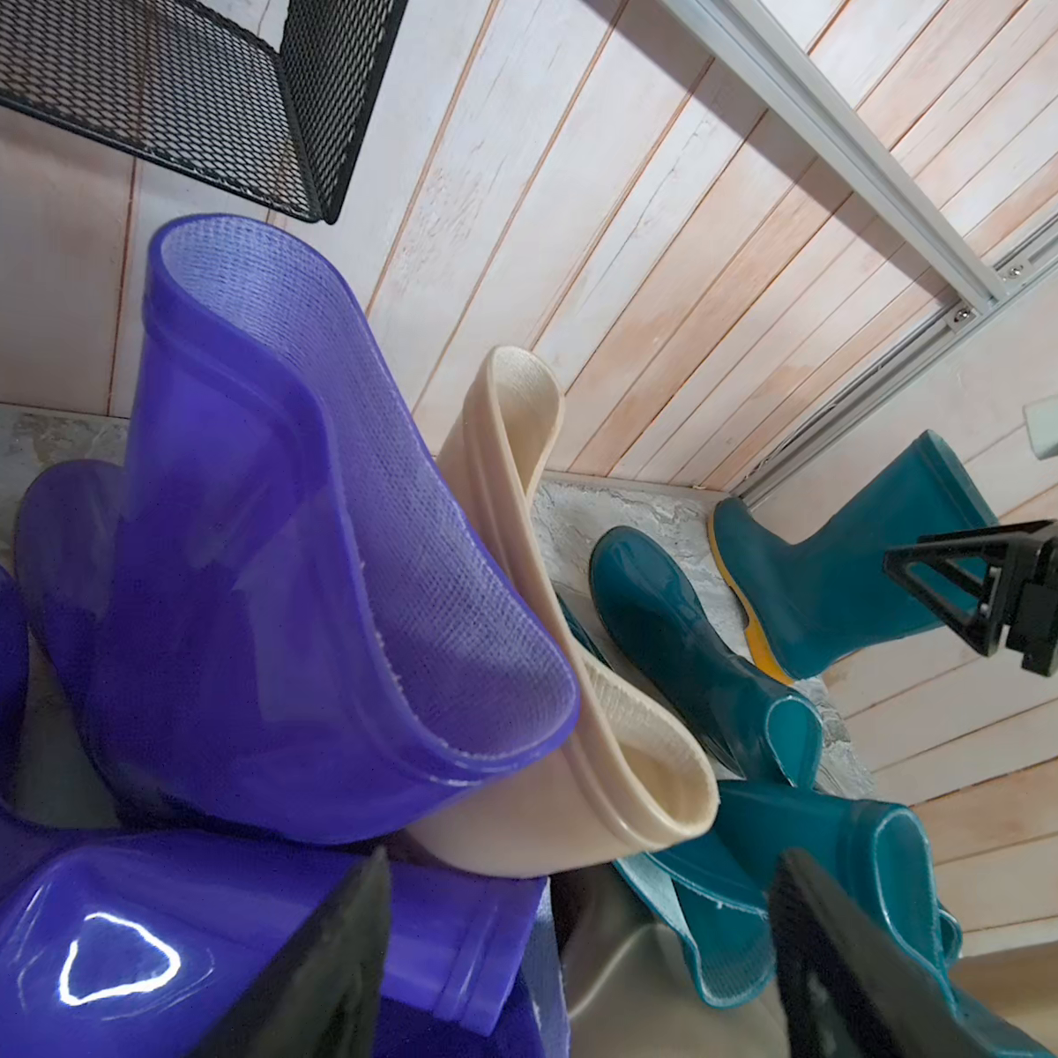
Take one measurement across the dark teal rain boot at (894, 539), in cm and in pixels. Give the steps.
Actual size: about 25.9 cm
Edge pixels: (739, 599), (986, 504)
Size in pixels = sqrt((986 - 739)^2 + (599 - 504)^2) = 265 px
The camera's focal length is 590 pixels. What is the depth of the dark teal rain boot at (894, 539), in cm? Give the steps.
Distance from the camera = focal length * actual size / size in pixels = 590 * 25.9 / 265 = 57.7 cm
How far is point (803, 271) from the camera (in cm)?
55.4
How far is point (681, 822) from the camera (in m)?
0.157
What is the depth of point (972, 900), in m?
0.703
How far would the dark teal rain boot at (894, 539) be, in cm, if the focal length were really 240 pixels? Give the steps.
Distance from the camera = focal length * actual size / size in pixels = 240 * 25.9 / 265 = 23.5 cm
